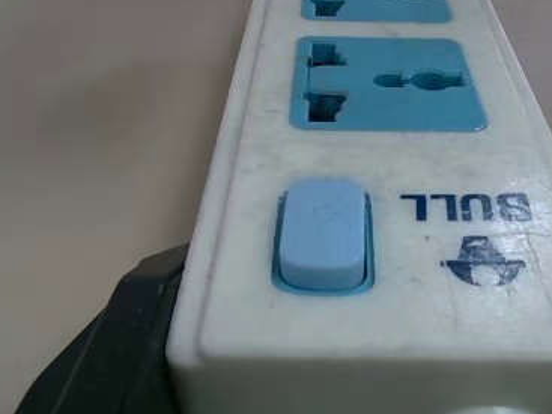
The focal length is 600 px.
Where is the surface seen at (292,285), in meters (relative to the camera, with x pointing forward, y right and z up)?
(0.073, 0.002, -0.010)

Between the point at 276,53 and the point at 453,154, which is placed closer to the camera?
the point at 453,154

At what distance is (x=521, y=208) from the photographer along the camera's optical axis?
0.08 m

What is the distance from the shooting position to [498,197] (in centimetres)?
8.2

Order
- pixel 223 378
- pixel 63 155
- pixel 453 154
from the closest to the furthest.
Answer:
pixel 223 378, pixel 453 154, pixel 63 155

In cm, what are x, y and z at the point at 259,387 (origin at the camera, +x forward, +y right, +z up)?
(6.9, -0.2, -2.1)

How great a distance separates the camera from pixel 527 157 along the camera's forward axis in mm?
88

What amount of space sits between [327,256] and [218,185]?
0.077 feet

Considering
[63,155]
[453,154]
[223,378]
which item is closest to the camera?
[223,378]

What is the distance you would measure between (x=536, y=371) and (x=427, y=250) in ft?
0.06

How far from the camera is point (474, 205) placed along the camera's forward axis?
0.265 feet

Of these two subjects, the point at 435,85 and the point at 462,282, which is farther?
the point at 435,85

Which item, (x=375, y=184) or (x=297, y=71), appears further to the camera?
(x=297, y=71)

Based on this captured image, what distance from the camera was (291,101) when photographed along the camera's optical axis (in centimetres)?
10.2

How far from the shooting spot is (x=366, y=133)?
94 mm

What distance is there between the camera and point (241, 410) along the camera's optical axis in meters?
0.07

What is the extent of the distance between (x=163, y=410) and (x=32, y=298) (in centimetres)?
5.1

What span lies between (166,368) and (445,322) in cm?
3.3

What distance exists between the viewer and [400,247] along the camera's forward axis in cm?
7.6

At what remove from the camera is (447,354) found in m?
0.07

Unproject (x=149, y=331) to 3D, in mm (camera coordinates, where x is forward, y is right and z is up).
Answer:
(71, -15, -15)
